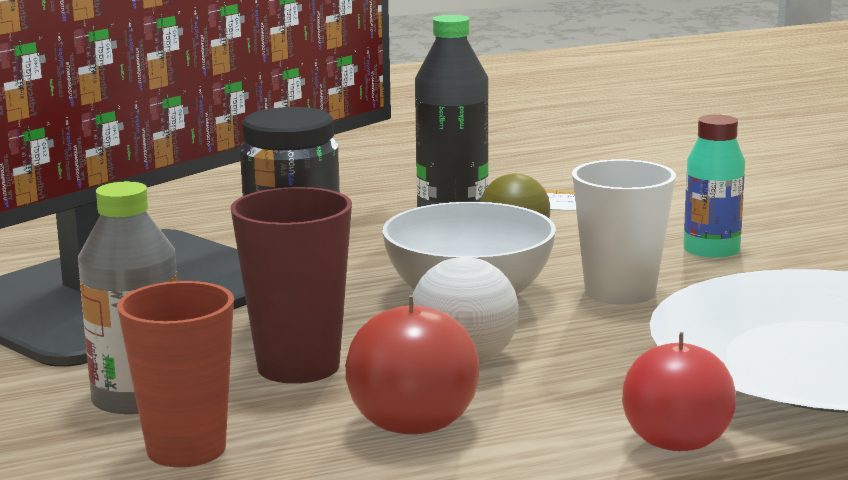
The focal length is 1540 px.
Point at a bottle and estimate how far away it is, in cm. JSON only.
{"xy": [451, 118], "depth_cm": 126.3}
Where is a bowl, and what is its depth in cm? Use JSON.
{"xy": [470, 239], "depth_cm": 116.6}
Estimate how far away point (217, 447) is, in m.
0.884
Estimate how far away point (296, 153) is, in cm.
100.8
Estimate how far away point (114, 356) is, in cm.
93.1
